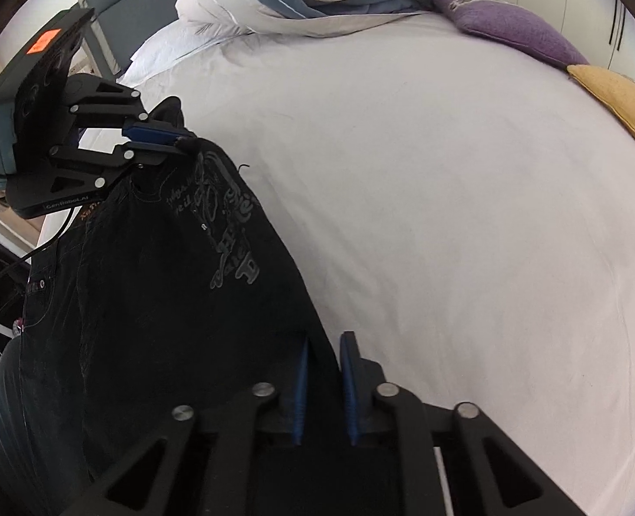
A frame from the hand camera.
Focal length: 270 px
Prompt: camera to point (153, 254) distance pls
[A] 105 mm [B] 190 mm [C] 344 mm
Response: B

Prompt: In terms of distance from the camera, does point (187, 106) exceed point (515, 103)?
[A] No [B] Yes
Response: B

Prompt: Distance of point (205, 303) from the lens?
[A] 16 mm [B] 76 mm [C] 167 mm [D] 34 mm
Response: C

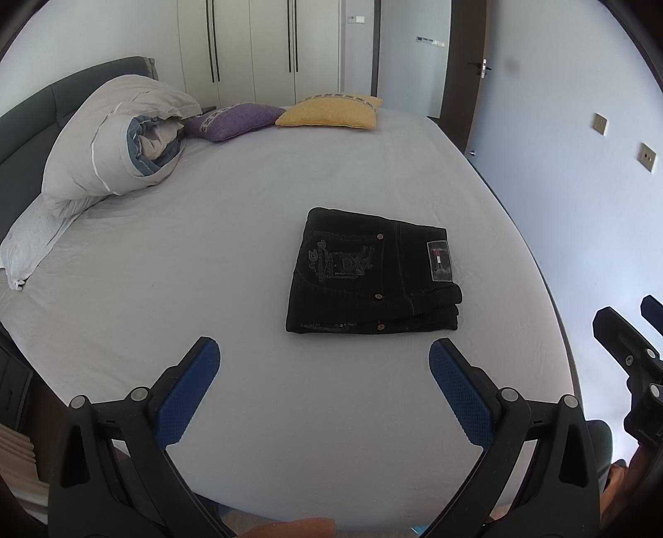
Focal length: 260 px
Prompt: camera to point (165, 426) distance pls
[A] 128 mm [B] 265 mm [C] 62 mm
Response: C

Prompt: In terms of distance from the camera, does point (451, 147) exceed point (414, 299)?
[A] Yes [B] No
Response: A

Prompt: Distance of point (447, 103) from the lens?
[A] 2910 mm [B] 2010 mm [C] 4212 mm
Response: B

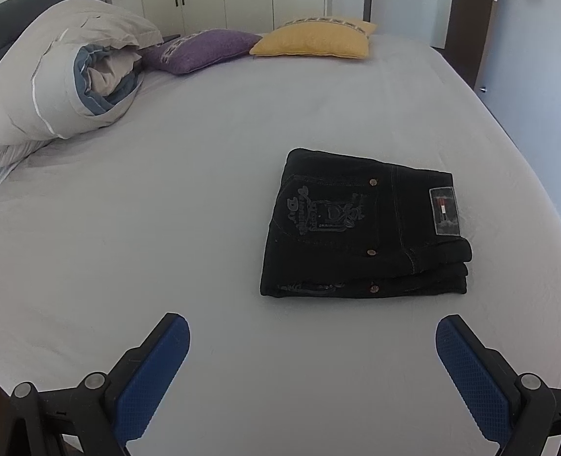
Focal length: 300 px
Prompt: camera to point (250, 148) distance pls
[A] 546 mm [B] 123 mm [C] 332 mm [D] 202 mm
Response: A

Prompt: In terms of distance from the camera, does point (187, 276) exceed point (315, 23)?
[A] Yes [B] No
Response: B

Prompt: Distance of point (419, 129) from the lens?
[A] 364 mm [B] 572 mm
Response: B

